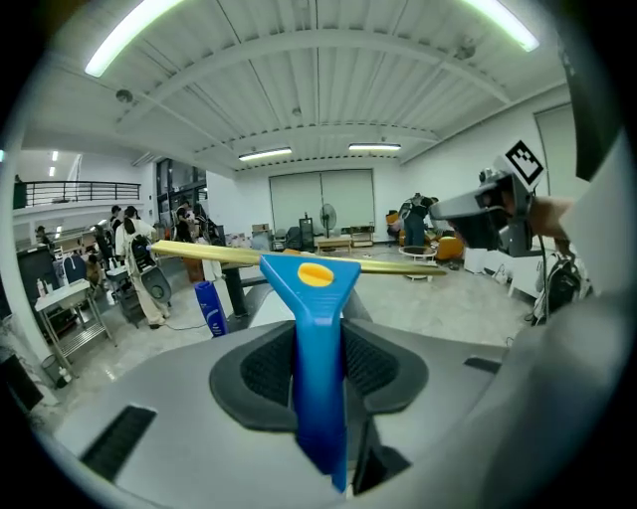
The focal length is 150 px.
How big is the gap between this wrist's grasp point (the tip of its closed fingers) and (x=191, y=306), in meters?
2.571

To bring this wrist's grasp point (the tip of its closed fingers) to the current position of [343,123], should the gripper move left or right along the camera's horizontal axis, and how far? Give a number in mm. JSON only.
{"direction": "right", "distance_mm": 528}

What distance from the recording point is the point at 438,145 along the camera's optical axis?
8.823ft

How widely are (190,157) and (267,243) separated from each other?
9.786 feet

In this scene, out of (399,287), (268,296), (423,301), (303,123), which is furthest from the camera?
(303,123)

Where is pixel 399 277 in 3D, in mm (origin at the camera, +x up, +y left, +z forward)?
(-465, -1358, 2253)

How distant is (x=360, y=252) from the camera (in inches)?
162.43

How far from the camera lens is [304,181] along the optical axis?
15.236ft

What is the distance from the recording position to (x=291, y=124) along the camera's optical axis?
7.619ft

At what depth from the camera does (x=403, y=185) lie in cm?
462.0

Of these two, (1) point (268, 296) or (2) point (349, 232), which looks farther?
(2) point (349, 232)

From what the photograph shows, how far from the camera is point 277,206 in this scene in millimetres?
4798

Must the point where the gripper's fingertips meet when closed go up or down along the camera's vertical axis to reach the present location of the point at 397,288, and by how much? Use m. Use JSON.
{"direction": "down", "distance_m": 0.504}

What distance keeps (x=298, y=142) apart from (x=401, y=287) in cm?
374.7

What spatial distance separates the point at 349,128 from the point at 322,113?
0.692 m

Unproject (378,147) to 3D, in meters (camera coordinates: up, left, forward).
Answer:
(2.281, -1.376, 2.816)

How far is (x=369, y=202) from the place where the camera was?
477.8 centimetres

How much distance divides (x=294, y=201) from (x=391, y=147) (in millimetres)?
3220

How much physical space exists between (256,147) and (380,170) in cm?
393.6

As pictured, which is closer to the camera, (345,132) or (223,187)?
(345,132)

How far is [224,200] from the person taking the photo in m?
4.485

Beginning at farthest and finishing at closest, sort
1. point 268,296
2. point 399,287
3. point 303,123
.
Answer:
1. point 303,123
2. point 399,287
3. point 268,296

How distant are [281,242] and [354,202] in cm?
273.3

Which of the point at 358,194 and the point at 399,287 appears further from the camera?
the point at 358,194

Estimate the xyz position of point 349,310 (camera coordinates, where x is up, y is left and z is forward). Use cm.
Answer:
(-20.5, -11.0, 47.4)

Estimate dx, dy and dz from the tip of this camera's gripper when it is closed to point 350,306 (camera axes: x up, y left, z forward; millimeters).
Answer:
(-146, -110, 384)

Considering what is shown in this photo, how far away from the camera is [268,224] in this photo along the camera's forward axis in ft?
15.461
